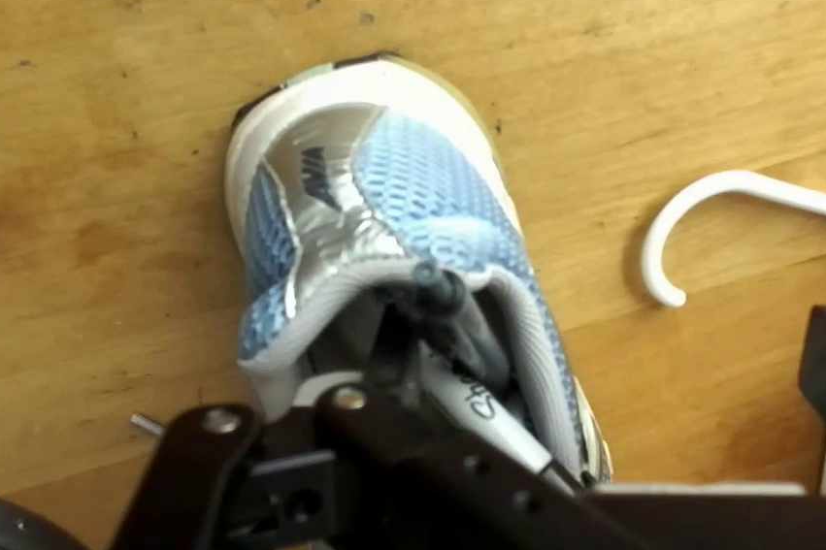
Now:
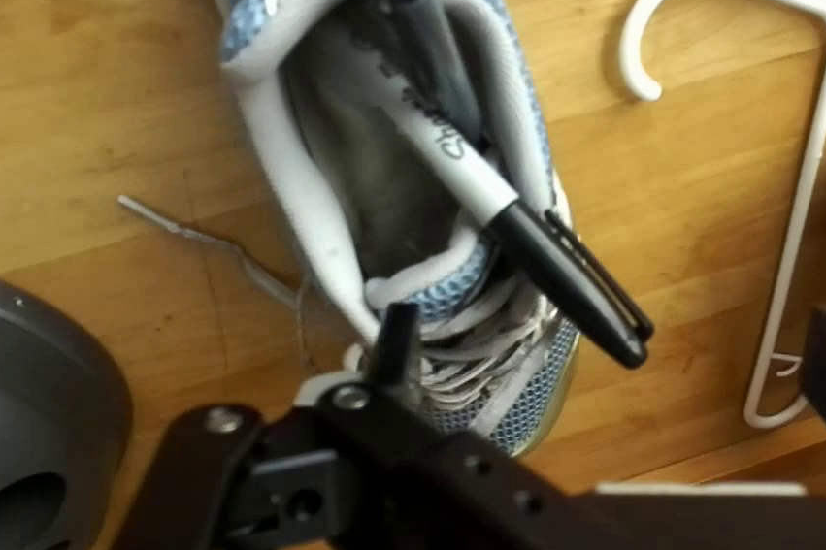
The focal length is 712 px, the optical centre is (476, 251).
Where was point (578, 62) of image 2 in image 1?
[598, 272]
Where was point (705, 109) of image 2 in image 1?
[733, 310]
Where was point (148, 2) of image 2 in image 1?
[171, 235]
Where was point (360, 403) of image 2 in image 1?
on the gripper
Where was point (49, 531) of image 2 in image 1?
out of view
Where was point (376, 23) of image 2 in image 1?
[387, 297]
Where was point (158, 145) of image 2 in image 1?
[174, 364]
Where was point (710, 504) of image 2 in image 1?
on the gripper
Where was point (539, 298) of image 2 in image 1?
out of view
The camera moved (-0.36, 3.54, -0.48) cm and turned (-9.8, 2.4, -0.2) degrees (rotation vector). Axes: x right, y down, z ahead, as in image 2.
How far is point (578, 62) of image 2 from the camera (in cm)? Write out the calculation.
Match in image 1: (598, 272)
Lens distortion: small
With the camera's turn undone = (598, 272) rotated by (9.8, -2.4, 0.2) degrees = (569, 150)
Disparity in y = 150 - 62 = 88 px
Pixels from centre = 150 - 251 = -101 px
Depth = (focal length * move down - pixels from centre * move ahead) / disparity = (712 * 3.54 - (-101) * (-0.48)) / 88 = (2520.48 - 48.48) / 88 = 2472 / 88 = 28.1 cm
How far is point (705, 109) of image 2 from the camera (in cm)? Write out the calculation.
Match in image 1: (733, 310)
Lens distortion: small
With the camera's turn undone = (733, 310) rotated by (9.8, -2.4, 0.2) degrees = (700, 189)
Disparity in y = 189 - 109 = 80 px
Pixels from centre = 189 - 251 = -62 px
Depth = (focal length * move down - pixels from centre * move ahead) / disparity = (712 * 3.54 - (-62) * (-0.48)) / 80 = (2520.48 - 29.76) / 80 = 2490.72 / 80 = 31.1 cm
